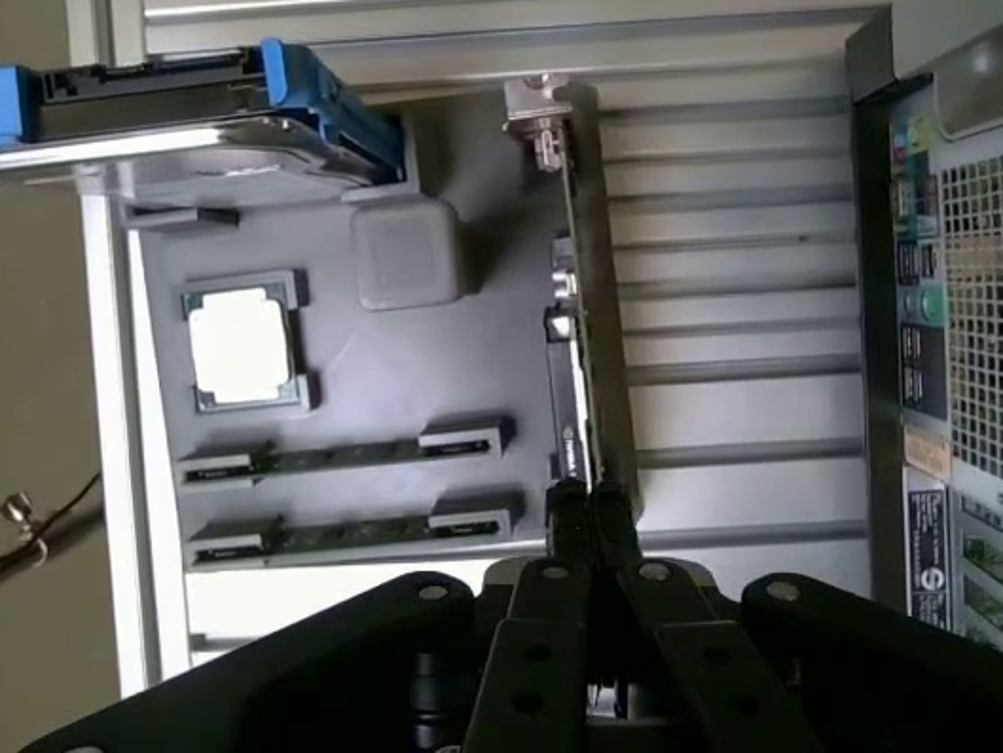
How about the square silver processor at (237, 317), does it exceed 90 millimeters across? Write 1 for yes and 0 for no.
Answer: 0
How much distance separates the camera from the square silver processor at (237, 317)? Give it in mm.
Answer: 331 millimeters
